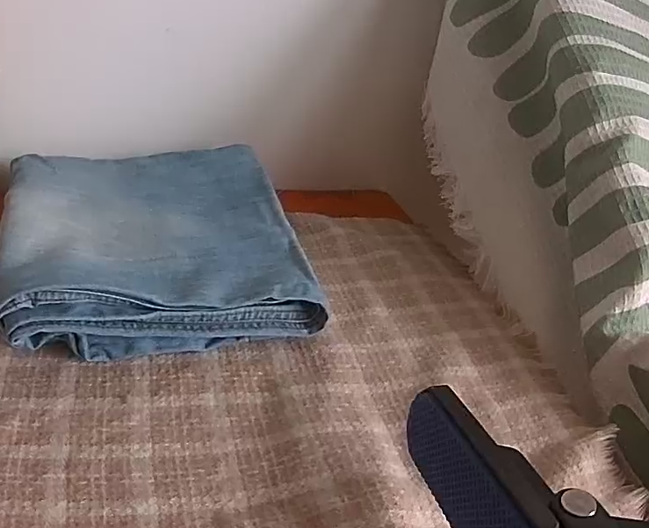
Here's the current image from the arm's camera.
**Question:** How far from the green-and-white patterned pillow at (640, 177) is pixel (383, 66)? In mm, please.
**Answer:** 333 mm

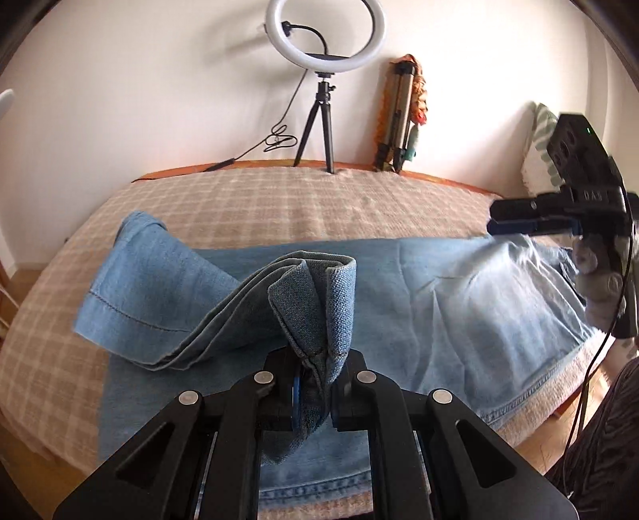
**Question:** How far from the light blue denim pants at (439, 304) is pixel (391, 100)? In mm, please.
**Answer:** 518 mm

